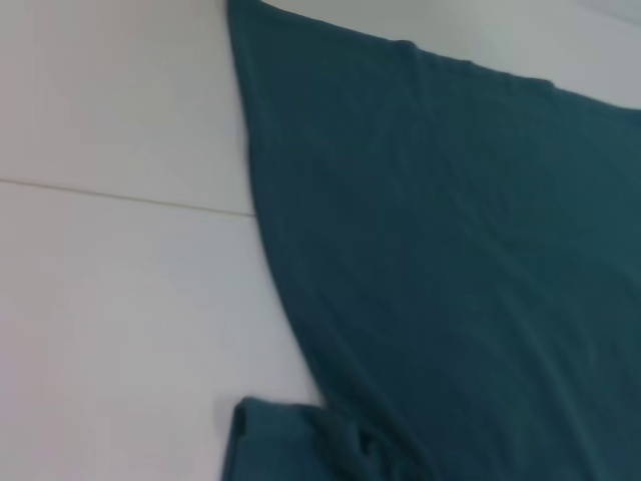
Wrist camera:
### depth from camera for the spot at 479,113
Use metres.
approx. 0.586 m

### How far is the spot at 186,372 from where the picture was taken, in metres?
approx. 0.293 m

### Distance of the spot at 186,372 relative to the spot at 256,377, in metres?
approx. 0.035 m

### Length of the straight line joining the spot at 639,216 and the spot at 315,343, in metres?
approx. 0.386 m

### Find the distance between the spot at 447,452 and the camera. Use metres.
approx. 0.311 m

